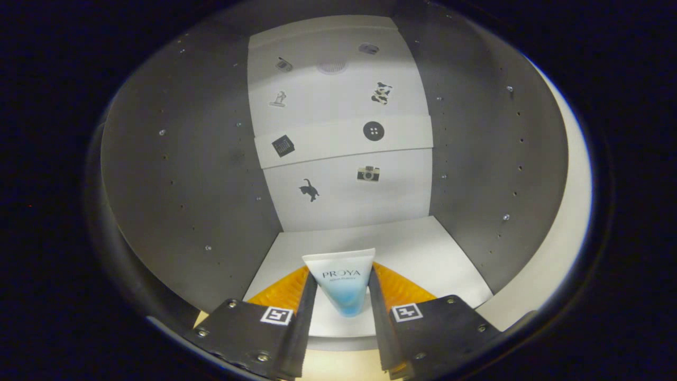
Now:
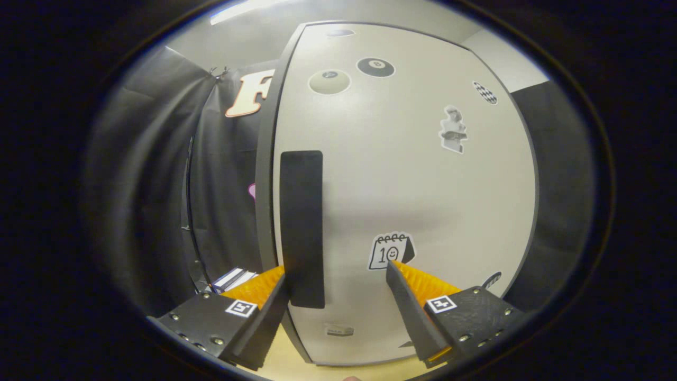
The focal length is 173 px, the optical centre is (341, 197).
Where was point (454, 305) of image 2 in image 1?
on the gripper
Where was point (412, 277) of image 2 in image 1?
moved
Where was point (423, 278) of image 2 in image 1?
moved
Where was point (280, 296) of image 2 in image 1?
on the gripper
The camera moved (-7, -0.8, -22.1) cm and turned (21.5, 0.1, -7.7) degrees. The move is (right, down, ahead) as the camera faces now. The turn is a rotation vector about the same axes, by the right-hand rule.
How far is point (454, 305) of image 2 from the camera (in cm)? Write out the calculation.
Match in image 1: it moves with the camera, so can't triangulate
Depth ~ 5.8 cm
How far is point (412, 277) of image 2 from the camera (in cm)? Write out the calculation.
Match in image 1: it moved, so can't triangulate
Depth ~ 11.1 cm
